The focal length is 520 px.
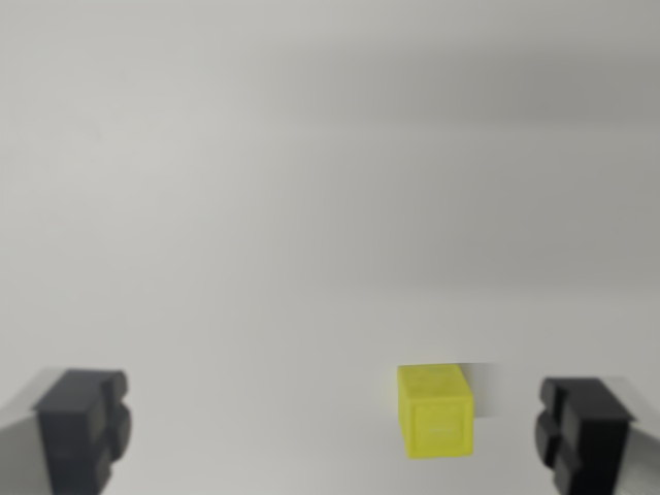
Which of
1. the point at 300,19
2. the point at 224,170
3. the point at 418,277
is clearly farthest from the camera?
the point at 418,277

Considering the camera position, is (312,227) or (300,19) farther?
(312,227)

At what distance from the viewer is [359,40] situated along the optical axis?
0.392 metres

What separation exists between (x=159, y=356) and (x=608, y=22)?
45.1 cm

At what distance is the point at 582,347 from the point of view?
1.537ft

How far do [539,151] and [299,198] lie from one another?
19.6cm

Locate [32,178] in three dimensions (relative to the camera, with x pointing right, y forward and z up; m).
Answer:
(-0.240, 0.413, 0.055)

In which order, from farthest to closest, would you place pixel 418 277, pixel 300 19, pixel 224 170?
pixel 418 277
pixel 224 170
pixel 300 19

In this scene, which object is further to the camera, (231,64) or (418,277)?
(418,277)

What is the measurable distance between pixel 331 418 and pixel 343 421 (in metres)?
0.012

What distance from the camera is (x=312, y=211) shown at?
1.401 feet

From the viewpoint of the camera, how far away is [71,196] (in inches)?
16.45

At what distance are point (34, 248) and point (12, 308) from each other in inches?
2.33

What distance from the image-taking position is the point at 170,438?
48.2cm

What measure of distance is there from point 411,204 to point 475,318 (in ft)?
0.386

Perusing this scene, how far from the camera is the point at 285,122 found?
16.02 inches

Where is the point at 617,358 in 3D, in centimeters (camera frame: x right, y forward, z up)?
(25.1, 47.3, -9.8)

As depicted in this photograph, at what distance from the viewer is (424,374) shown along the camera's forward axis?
1.492 feet

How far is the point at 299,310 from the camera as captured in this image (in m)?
0.451

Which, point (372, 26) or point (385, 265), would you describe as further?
point (385, 265)

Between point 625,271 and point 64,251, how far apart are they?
1.542 ft

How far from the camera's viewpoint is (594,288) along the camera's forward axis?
0.453m

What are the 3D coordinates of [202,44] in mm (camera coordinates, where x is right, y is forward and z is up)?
(-100, 390, 152)
